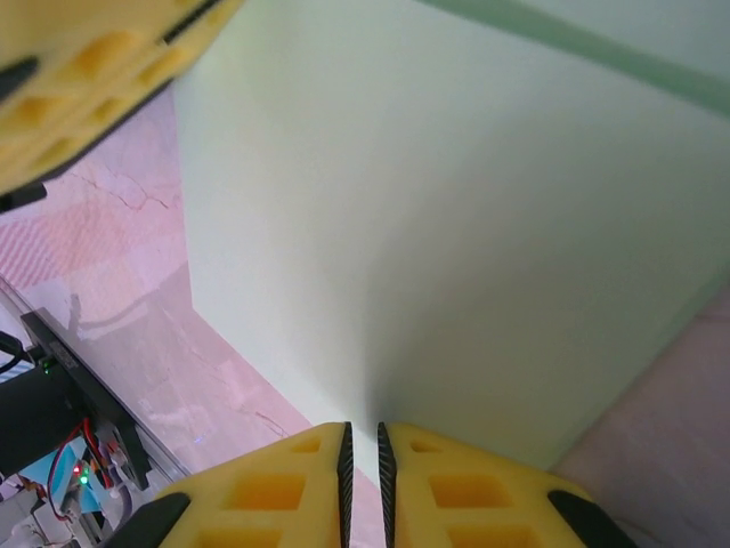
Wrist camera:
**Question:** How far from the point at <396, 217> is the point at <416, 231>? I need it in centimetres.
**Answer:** ~0.4 centimetres

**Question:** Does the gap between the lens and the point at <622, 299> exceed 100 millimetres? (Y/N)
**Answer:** N

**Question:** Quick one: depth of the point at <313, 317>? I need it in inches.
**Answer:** ~3.8 inches

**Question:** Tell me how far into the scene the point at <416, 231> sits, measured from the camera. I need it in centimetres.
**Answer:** ~6.7 centimetres

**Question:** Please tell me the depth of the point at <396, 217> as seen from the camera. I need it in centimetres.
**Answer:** ~6.9 centimetres

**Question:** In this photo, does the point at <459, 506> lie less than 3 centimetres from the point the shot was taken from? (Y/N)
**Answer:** N

